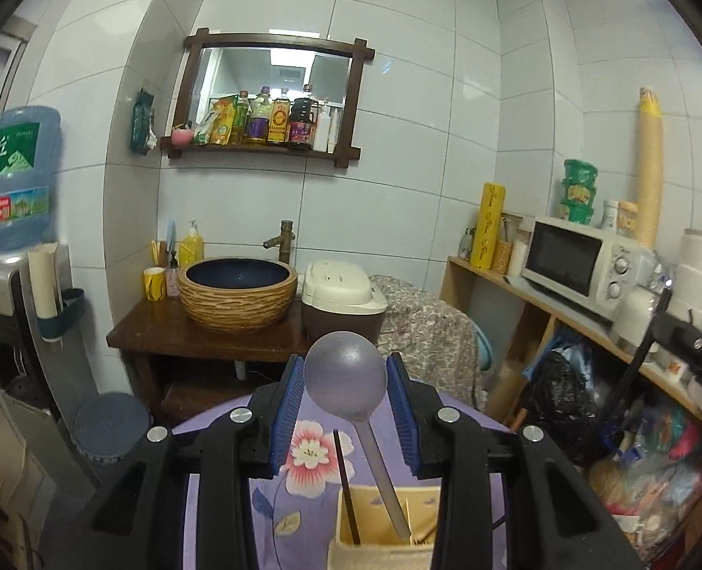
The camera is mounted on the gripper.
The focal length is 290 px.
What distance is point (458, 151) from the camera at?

About 1146 millimetres

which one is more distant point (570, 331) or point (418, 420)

Point (570, 331)

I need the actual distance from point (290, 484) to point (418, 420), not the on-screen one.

About 395 millimetres

